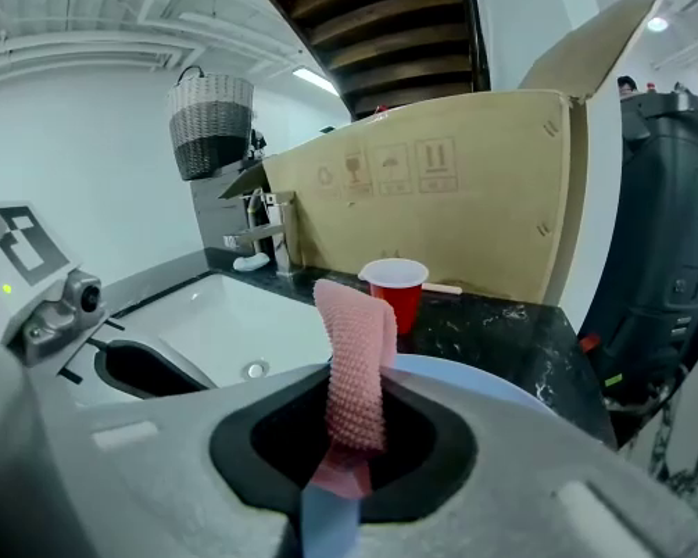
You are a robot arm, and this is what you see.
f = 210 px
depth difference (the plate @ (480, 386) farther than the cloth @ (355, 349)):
51mm
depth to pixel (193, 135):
619mm
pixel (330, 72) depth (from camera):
1382mm
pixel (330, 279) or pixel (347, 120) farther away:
pixel (347, 120)
